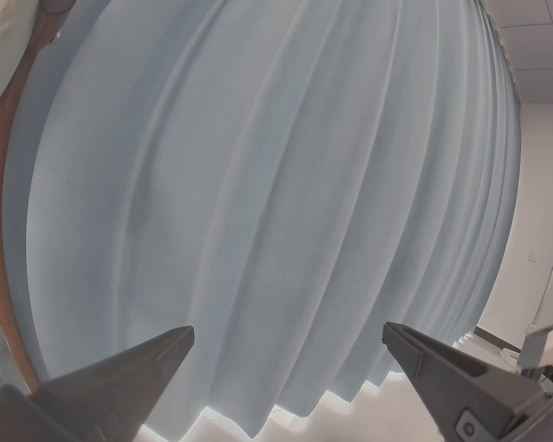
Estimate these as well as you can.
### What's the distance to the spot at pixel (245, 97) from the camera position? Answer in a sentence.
The spot at pixel (245, 97) lies at roughly 0.232 m from the camera.

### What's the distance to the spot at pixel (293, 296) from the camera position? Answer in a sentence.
The spot at pixel (293, 296) lies at roughly 0.340 m from the camera.

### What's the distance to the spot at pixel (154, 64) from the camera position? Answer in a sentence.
The spot at pixel (154, 64) lies at roughly 0.216 m from the camera.

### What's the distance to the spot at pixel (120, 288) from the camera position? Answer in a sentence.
The spot at pixel (120, 288) lies at roughly 0.273 m from the camera.

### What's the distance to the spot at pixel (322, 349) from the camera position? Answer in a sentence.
The spot at pixel (322, 349) lies at roughly 0.437 m from the camera.

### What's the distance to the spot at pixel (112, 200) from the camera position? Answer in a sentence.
The spot at pixel (112, 200) lies at roughly 0.234 m from the camera.

